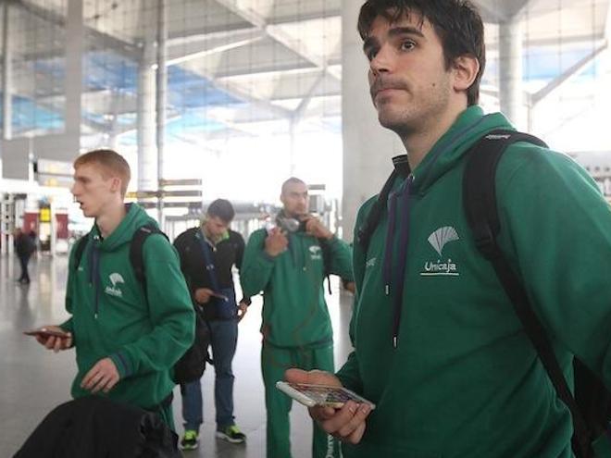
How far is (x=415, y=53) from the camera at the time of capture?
4.64ft

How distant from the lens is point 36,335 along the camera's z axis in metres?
2.89

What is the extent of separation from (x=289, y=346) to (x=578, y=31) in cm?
2162

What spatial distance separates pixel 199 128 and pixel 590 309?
3586cm

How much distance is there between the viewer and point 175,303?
2.88 meters

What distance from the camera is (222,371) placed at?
5.51 meters

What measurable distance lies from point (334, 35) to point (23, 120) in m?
18.9

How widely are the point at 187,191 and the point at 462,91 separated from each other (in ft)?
85.5

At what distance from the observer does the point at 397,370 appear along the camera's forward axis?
1.36 m

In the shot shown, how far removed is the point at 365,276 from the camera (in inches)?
62.5

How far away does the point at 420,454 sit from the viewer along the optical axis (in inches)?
51.3

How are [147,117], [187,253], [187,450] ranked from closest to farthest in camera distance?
[187,450], [187,253], [147,117]

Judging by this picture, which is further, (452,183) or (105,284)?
(105,284)

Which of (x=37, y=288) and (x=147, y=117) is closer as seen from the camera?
(x=37, y=288)

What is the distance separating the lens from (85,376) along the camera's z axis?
8.60ft

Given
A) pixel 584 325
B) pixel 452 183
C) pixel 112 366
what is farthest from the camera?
pixel 112 366

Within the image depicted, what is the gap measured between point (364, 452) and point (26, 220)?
38.0 metres

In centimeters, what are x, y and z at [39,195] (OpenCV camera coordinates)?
(-1519, -191, 3649)

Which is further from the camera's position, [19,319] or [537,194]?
[19,319]

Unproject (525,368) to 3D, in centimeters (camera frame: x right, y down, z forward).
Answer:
(45, 28, 124)

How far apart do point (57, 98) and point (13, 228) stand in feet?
25.9

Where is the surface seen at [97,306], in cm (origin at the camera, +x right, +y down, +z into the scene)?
(-97, 36, 298)

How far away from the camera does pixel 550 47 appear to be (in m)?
21.7
